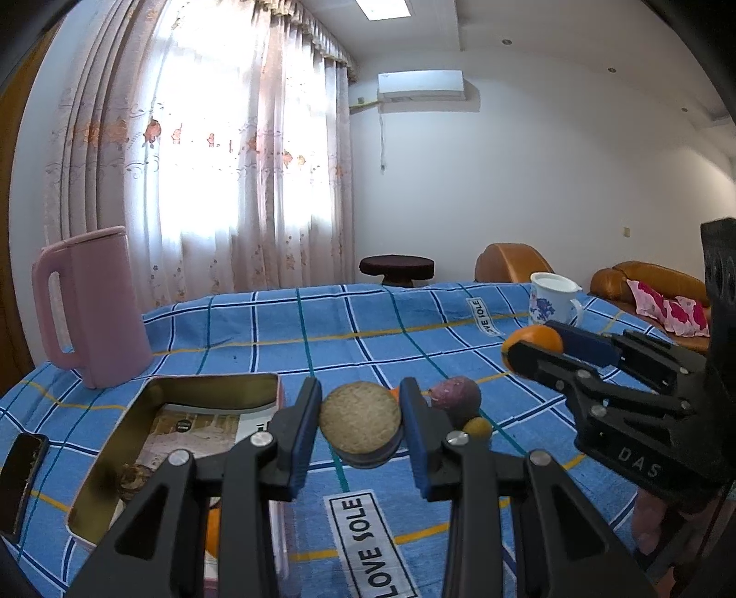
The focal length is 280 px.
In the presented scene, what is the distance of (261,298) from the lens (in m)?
0.45

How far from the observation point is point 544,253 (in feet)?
7.19

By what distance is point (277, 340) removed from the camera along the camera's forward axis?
1.360 ft

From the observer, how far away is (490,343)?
41.0 centimetres

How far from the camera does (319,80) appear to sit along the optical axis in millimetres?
1682

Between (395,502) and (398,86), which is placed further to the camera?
(398,86)

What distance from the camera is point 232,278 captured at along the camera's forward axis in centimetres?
131.1

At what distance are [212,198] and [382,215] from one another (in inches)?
68.52

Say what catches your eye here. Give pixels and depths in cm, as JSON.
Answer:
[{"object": "round tan rough-skinned fruit", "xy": [360, 422], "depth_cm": 10.5}, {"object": "open pink tin box", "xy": [138, 442], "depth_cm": 18.0}, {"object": "blue checked cloth", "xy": [322, 331], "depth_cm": 43.5}]

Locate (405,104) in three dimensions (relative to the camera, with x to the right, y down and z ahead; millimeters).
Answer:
(436, -2007, 2116)

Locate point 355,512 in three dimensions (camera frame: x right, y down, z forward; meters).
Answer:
(-0.003, 0.138, 0.162)

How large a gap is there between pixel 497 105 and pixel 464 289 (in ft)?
8.49

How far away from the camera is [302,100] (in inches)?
61.44

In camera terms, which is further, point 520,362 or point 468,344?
point 468,344

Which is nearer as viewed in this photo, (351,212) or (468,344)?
(468,344)

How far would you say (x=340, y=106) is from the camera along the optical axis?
79.81 inches

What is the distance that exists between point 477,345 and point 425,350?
87mm

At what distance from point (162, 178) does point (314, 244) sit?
1.37 meters
